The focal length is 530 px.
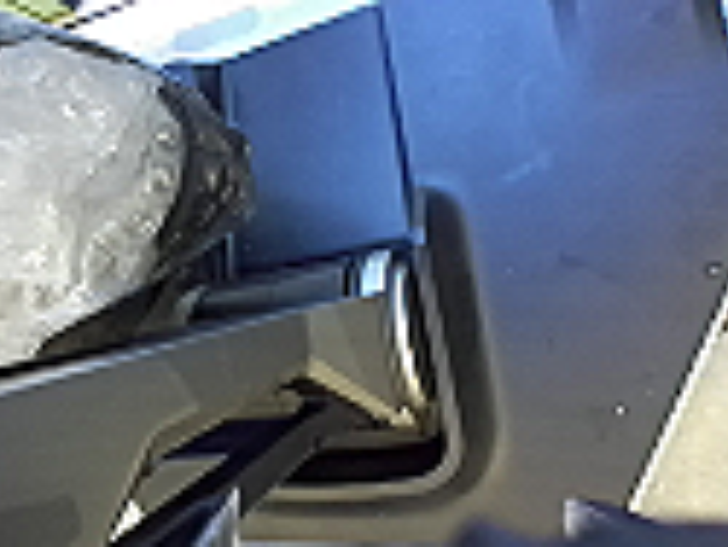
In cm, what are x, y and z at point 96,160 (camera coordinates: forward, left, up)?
(23.1, 12.1, 5.1)

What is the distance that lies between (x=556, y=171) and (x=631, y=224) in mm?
61

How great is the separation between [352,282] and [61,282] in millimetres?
175

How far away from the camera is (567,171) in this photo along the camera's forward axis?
1.255 feet

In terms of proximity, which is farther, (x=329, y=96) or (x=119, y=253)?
(x=329, y=96)

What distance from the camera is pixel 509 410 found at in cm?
36.3

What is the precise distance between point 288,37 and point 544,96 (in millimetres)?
246

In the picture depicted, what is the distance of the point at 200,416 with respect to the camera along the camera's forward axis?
180mm

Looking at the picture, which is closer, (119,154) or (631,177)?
(119,154)

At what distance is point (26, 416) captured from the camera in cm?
12.3

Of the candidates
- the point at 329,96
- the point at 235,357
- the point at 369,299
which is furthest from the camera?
the point at 329,96

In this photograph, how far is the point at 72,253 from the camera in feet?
0.727

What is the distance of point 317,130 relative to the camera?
0.457m

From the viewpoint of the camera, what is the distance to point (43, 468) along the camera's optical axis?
127 mm

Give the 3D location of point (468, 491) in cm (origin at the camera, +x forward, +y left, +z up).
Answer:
(35.9, -7.0, -14.7)

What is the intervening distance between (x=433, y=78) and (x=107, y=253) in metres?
0.293

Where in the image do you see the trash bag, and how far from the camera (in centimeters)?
(2, 206), 19.7 centimeters

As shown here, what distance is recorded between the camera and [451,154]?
1.336 ft
